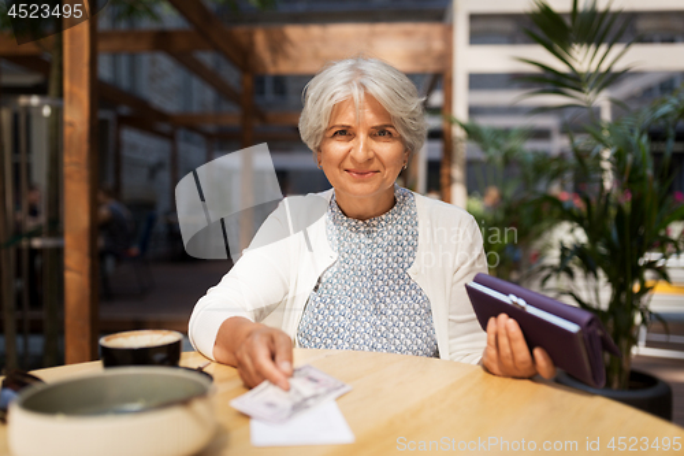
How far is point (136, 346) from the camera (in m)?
0.70
